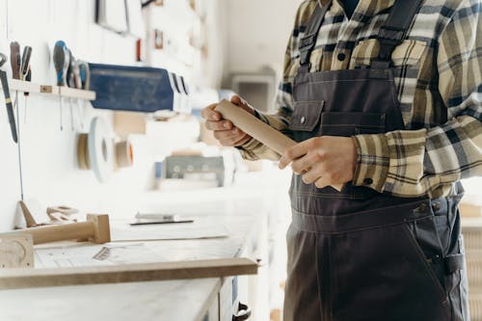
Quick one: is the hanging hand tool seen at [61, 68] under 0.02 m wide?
no

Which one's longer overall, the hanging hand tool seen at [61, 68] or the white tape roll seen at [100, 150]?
Looks like the hanging hand tool.

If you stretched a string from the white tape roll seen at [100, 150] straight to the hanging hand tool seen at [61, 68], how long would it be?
Roughly 0.32 m in a straight line.

